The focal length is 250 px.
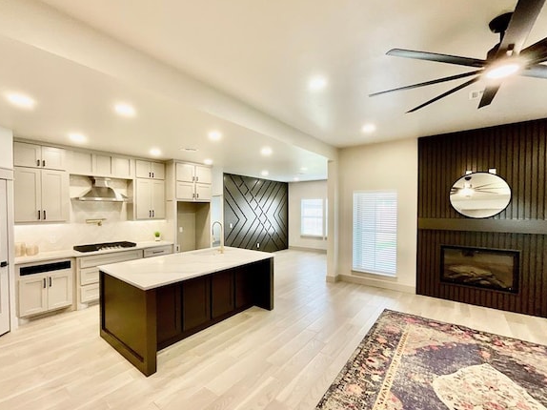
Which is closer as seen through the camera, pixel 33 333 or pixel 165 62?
pixel 165 62

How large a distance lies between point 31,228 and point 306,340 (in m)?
4.53

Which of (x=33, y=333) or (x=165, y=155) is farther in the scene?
(x=165, y=155)

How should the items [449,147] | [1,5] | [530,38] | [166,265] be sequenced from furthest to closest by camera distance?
[449,147] → [166,265] → [530,38] → [1,5]

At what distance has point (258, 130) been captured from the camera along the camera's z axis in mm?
3402

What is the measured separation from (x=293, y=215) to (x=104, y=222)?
21.3 ft

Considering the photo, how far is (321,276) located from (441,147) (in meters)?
3.56

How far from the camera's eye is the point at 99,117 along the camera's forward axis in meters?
2.85

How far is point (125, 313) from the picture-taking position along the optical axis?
104 inches

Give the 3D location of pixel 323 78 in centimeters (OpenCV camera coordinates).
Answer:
(49, -125, 255)

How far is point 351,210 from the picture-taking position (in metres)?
5.54

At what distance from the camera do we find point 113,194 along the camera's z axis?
14.7 feet

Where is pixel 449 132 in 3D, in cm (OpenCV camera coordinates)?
(302, -125, 452)

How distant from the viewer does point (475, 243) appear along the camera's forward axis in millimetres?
4356

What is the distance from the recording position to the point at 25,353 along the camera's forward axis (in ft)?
8.60

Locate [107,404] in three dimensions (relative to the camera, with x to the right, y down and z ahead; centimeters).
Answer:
(-138, 165, 196)

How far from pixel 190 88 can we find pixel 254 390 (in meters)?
2.92

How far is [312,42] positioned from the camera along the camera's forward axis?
201 centimetres

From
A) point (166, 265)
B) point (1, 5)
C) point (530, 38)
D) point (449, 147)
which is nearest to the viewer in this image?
point (1, 5)

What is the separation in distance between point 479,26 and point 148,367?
13.0 ft

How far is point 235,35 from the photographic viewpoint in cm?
191

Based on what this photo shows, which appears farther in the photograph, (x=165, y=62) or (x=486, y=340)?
(x=486, y=340)

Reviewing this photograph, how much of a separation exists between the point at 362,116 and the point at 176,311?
358 cm
